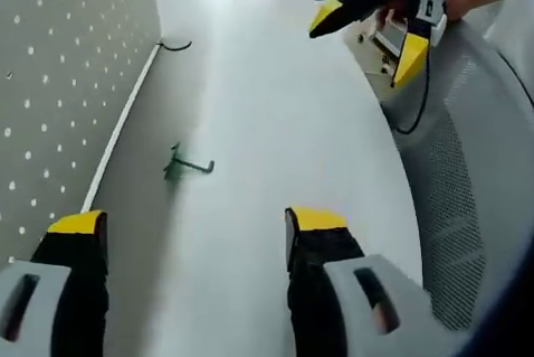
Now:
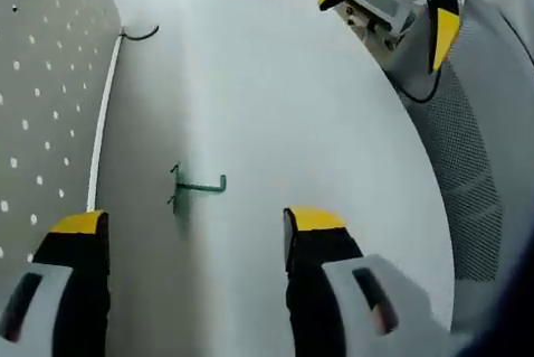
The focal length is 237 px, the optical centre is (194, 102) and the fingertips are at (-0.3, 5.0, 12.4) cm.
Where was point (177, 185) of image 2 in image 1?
[174, 159]
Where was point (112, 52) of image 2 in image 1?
[147, 58]
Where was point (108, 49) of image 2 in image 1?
[146, 53]
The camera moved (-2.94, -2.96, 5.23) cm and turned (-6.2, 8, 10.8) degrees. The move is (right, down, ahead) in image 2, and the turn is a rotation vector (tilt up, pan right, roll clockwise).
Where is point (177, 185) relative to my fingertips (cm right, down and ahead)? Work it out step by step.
Same point in image 1: (174, 159)
Lens distortion: small
Corrected for the turn = (174, 159) rotated by (6.2, -8, -10.8) degrees = (150, 139)
Disparity in y = 139 - 185 = -46 px
Pixels from centre = 139 - 102 = 37 px
Depth = (focal length × move down - pixels from centre × move ahead) / disparity = (237 × (-2.96) - 37 × 5.23) / (-46) = (-701.52 - 193.51) / (-46) = -895.03 / (-46) = 19.5 cm
Right of the camera ≈ -1.4 cm
Down from the camera ≈ 7.1 cm
Offset = (right, down, depth) - fingertips = (-1.4, 7.1, 19.5) - (-0.3, 5.0, 12.4) = (-1.1, 2.1, 7.1) cm
Between the fingers? no
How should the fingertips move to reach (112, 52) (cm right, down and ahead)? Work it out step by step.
Same point in image 1: (147, 58)
Lens distortion: too large to triangulate
Depth ≈ 29.0 cm
Right of the camera ≈ -10.6 cm
Down from the camera ≈ -6.5 cm
Offset = (right, down, depth) - fingertips = (-10.6, -6.5, 29.0) - (-0.3, 5.0, 12.4) = (-10.3, -11.5, 16.6) cm
Between the fingers? no
